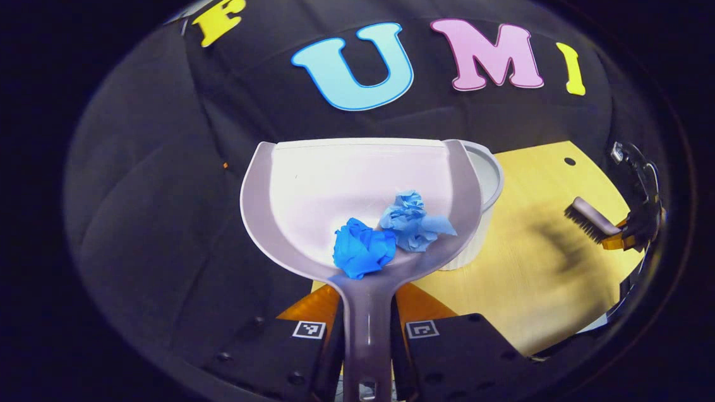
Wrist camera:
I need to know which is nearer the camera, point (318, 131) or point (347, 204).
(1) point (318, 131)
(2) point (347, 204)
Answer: 2
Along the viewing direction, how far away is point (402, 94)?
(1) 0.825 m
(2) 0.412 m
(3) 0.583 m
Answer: 2
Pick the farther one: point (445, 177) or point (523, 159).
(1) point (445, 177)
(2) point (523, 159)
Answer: 2
